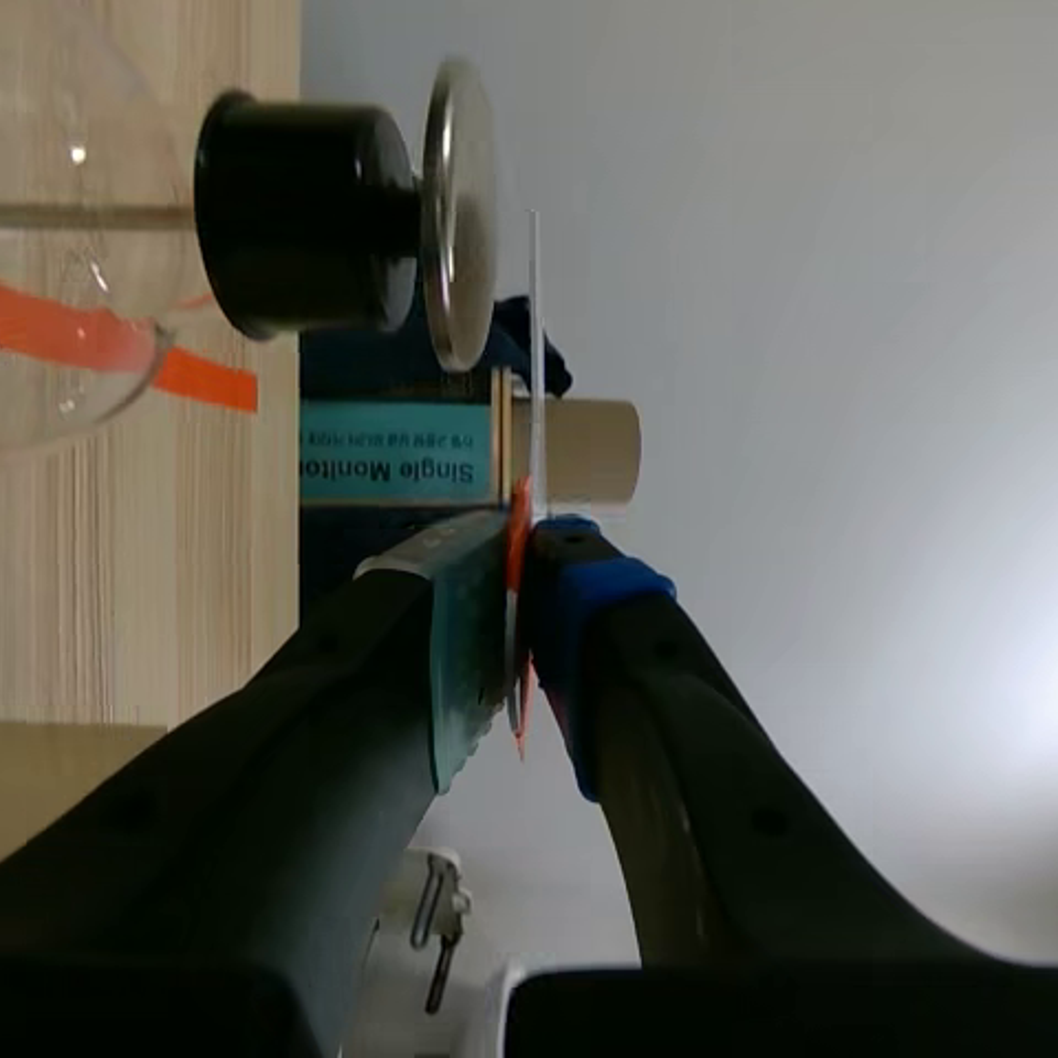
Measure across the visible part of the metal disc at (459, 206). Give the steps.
Actual size ~ 4.6 cm
Opposite edges: (459, 58), (459, 371)
Apparent size = 371 - 58 = 313 px
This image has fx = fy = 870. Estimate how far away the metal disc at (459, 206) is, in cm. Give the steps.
Depth = focal length * actual size / apparent size = 870 * 4.6 / 313 = 12.8 cm
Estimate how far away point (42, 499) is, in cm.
26.6
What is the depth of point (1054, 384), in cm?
108.9
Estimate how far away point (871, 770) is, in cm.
186.7
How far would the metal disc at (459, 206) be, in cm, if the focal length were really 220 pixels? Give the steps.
Depth = focal length * actual size / apparent size = 220 * 4.6 / 313 = 3.2 cm
